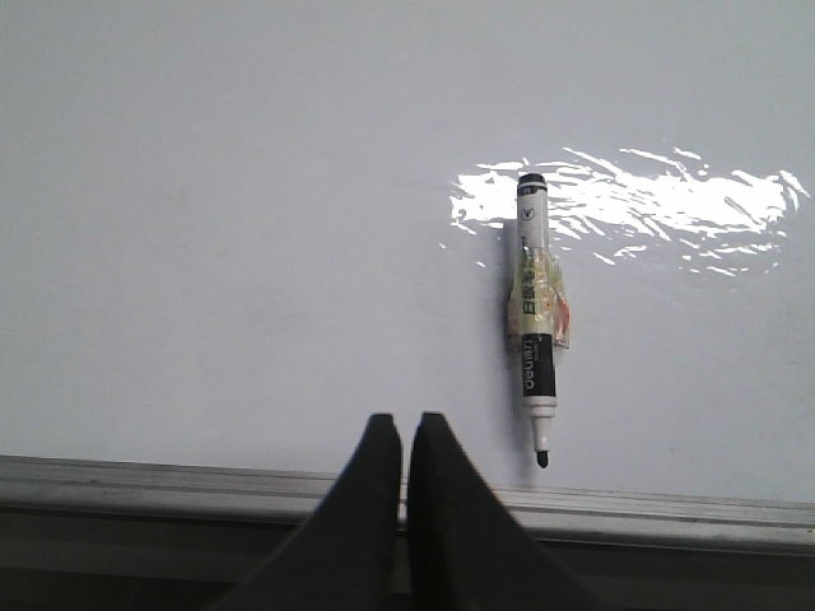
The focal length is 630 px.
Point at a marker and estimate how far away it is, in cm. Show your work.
Location: (536, 299)
Edge pixels: (522, 176), (552, 418)
Size in pixels = sqrt((552 - 522)^2 + (418 - 176)^2) = 244 px
Physical size ≈ 11.6 cm
Depth = focal length * physical size / size in pixels = 630 * 11.6 / 244 = 30.0 cm
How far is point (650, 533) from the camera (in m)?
0.28
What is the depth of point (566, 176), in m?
0.34
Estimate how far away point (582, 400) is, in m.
0.30
